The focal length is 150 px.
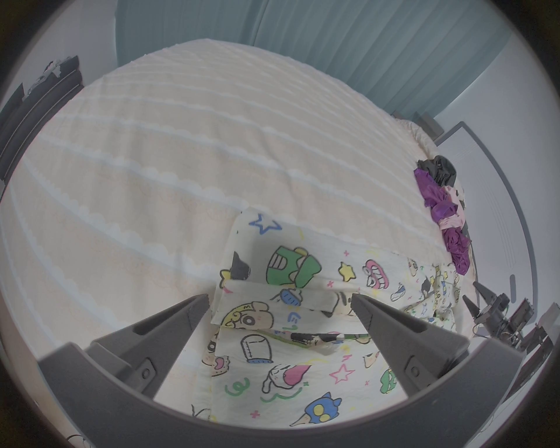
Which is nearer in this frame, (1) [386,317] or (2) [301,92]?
(1) [386,317]

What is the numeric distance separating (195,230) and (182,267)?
3.7 centimetres

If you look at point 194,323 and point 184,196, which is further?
point 184,196

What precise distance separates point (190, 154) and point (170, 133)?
60mm

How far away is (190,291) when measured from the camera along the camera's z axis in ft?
0.374

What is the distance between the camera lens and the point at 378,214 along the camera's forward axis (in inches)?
9.35

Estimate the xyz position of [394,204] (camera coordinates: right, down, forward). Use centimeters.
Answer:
(24.8, -4.2, 27.6)

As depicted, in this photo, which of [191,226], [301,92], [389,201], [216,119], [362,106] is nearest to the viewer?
[191,226]

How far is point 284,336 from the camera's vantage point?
0.364ft

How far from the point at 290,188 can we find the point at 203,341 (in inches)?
7.46

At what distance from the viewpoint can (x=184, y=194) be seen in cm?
14.5

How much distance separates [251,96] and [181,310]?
15.06 inches

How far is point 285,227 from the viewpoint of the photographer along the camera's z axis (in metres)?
0.161

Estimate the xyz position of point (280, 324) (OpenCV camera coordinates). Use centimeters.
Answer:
(0.1, 7.7, 10.4)

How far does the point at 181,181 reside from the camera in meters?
0.149

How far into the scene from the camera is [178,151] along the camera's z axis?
162mm

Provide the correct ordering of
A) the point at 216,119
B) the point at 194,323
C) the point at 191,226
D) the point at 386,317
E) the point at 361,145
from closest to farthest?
the point at 386,317 < the point at 194,323 < the point at 191,226 < the point at 216,119 < the point at 361,145

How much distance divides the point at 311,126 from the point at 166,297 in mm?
362

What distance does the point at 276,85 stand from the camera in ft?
1.091

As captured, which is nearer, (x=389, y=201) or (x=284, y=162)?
(x=284, y=162)

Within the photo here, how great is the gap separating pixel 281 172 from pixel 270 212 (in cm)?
6.5

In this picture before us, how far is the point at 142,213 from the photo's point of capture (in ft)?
0.399

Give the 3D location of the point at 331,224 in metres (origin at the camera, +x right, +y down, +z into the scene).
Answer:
(0.068, 0.001, 0.192)
